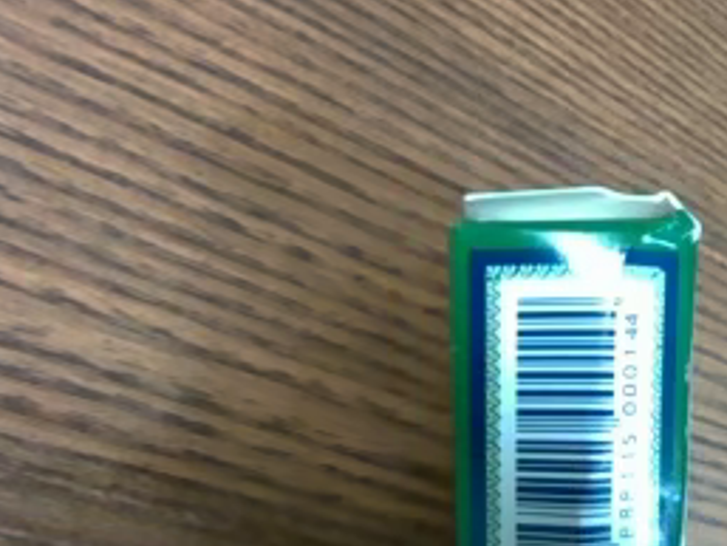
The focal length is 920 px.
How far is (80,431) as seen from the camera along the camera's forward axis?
100 millimetres

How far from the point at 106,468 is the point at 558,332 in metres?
0.05

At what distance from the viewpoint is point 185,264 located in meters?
0.10

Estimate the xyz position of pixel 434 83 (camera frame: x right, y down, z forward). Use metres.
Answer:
(0.009, -0.024, 0.118)

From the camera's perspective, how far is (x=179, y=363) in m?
0.10

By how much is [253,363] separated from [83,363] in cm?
1.7

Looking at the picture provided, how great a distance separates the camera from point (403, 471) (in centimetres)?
11.3

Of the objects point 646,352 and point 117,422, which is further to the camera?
point 117,422

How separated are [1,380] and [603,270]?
0.197 feet

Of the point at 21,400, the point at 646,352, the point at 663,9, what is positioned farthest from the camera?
the point at 663,9

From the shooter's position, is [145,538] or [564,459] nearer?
[564,459]

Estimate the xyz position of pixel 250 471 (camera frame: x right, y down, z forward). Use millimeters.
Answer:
(-12, 22, 106)

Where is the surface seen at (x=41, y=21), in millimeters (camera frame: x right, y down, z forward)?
(-31, -25, 101)

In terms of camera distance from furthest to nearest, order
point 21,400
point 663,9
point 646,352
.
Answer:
point 663,9
point 21,400
point 646,352

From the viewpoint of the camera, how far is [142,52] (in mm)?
105

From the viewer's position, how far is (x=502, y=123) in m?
0.12

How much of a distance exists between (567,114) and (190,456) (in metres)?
0.07

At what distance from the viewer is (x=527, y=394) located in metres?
0.07

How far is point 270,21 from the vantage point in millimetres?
111

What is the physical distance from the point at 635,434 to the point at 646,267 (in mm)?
14

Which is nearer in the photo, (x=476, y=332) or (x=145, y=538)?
(x=476, y=332)

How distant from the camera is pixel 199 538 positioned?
0.10 m

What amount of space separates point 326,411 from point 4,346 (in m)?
0.03
